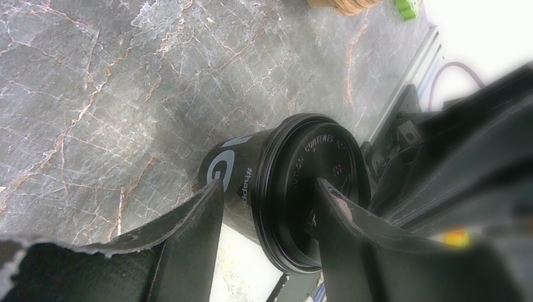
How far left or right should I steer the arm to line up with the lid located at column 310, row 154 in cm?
right by 2.3
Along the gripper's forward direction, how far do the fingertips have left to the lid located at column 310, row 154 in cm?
0.7
